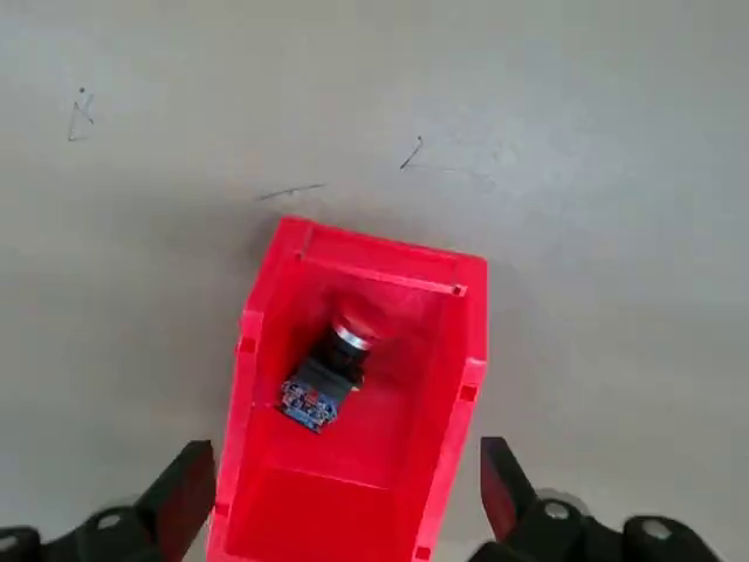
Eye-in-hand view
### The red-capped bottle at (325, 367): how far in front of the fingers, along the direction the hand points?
It's 104 mm.

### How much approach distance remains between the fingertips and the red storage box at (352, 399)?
Around 127 mm to go.

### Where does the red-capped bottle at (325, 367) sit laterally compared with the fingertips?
Maybe 20 mm left.

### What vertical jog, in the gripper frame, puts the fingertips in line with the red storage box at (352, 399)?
It's 34 mm down.

